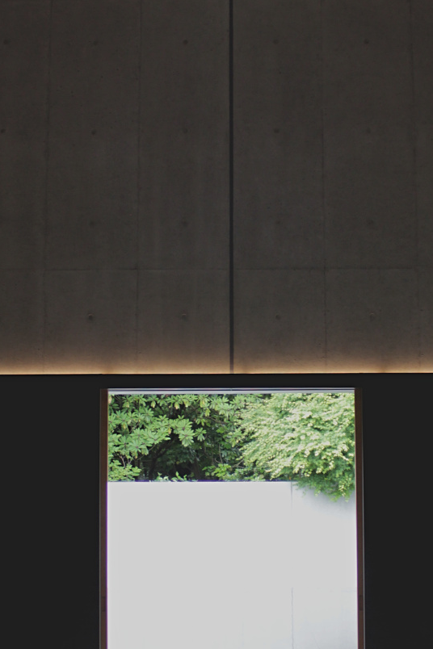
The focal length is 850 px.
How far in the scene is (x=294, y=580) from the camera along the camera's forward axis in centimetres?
546

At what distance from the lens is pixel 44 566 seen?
5053mm

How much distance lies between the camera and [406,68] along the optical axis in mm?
5567

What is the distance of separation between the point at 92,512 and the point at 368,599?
69.2 inches

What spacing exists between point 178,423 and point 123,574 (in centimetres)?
440

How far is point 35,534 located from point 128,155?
243 cm

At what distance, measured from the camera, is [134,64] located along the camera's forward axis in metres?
5.57

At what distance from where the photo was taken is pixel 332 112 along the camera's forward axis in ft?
18.1

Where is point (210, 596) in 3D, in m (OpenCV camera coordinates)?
(-0.04, 1.82, 5.53)

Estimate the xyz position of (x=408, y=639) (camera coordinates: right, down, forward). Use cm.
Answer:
(116, 190, 493)

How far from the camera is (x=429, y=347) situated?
17.2 ft

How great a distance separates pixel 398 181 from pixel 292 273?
89cm

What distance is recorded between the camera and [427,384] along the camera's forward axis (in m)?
5.19

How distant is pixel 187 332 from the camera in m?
5.29

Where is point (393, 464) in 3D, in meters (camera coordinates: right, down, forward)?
(1.09, 0.86, 5.13)

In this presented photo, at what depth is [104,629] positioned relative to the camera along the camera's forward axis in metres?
4.99

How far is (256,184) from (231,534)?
2296 mm

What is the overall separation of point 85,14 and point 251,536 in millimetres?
3545
